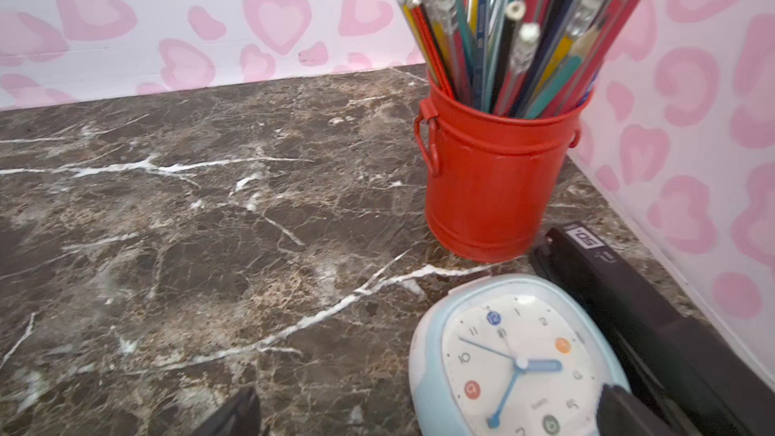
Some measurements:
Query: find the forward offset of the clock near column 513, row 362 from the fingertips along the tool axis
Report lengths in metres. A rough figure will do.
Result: I'd say 0.05 m.
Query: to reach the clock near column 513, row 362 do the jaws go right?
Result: yes
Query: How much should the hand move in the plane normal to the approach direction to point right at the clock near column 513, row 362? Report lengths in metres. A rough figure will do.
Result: It's 0.04 m right and 0.06 m down in the gripper's frame.
